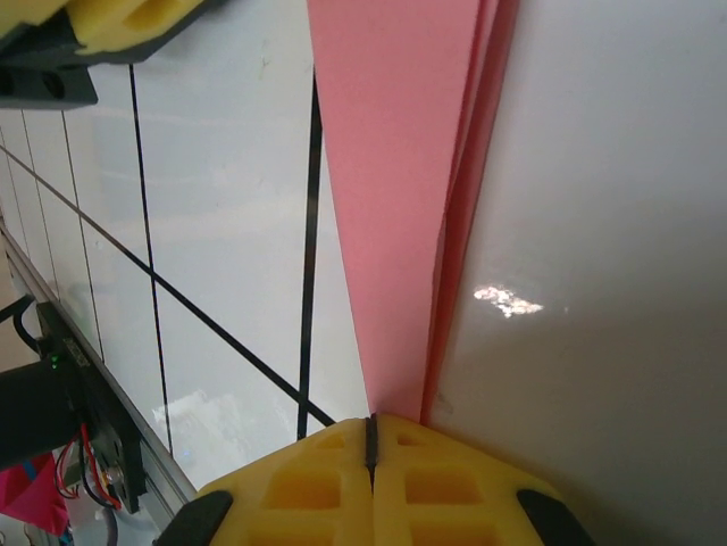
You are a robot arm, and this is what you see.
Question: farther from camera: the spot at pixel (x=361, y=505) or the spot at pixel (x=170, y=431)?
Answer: My answer is the spot at pixel (x=170, y=431).

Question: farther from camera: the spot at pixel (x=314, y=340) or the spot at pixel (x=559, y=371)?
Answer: My answer is the spot at pixel (x=314, y=340).

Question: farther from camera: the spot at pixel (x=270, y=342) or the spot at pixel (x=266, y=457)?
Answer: My answer is the spot at pixel (x=270, y=342).

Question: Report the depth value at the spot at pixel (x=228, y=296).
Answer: Maybe 0.138 meters.

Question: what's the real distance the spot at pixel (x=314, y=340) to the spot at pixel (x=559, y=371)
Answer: About 0.060 meters.

